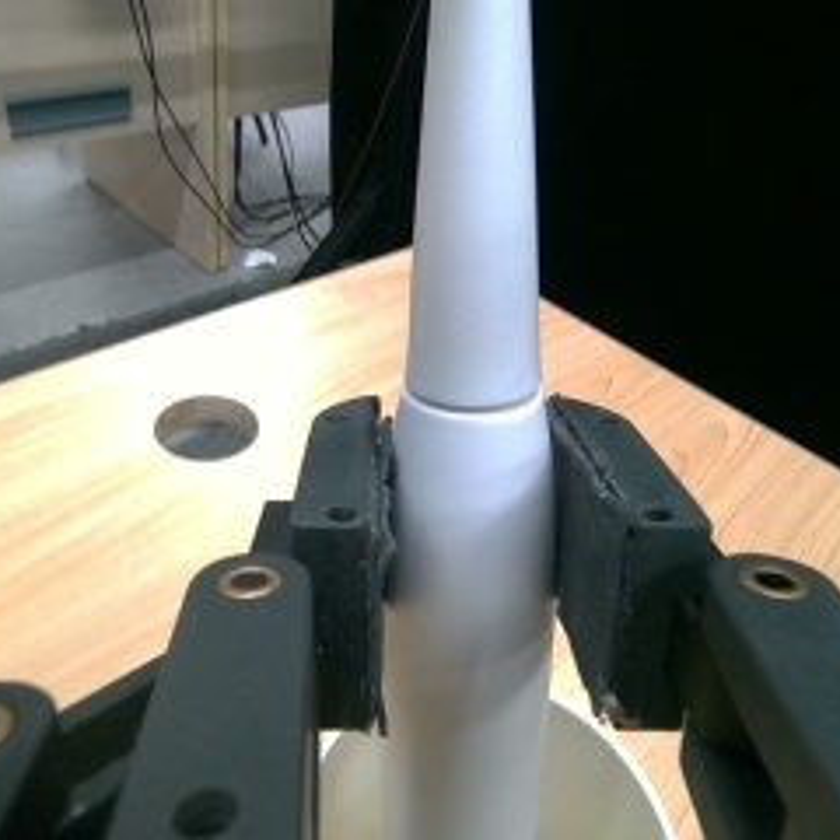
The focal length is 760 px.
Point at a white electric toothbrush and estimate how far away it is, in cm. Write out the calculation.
Position in the image: (470, 617)
Endpoints: (397, 420), (544, 420)
Apparent size = 544 - 397 = 147 px
True size ≈ 1.8 cm
Distance from the camera = focal length · true size / apparent size = 760 · 1.8 / 147 = 9.3 cm
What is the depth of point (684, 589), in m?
0.076
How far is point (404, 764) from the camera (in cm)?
10.8
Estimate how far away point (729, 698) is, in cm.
6.8
